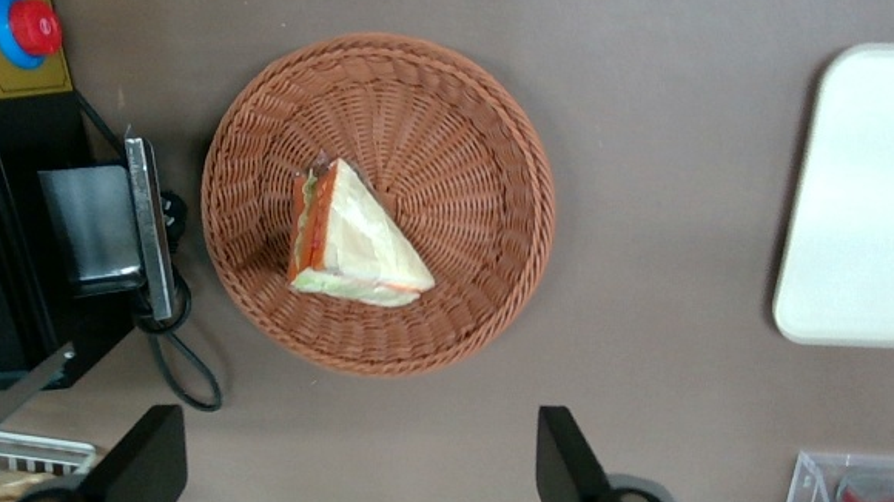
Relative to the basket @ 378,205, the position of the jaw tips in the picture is lower.
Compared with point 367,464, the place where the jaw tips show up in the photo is higher.
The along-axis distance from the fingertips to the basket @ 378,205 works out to 346 mm.
